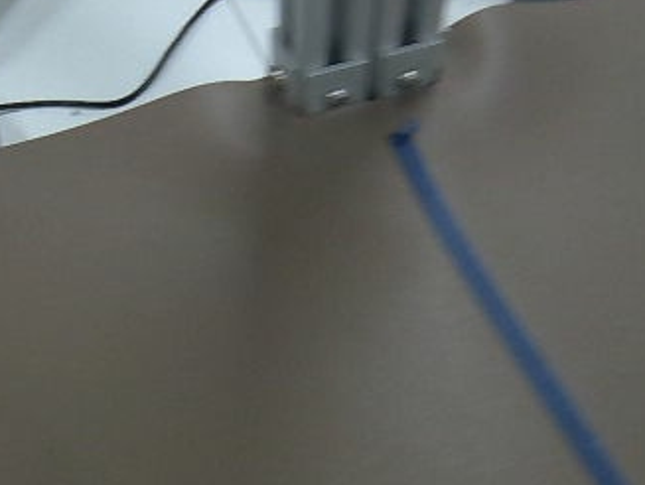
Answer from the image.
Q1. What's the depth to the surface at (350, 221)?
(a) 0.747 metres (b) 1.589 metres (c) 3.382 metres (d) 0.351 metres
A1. d

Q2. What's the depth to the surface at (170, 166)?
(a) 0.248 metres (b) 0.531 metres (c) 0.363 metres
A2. c

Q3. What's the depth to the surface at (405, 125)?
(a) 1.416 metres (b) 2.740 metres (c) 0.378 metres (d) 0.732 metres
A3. c

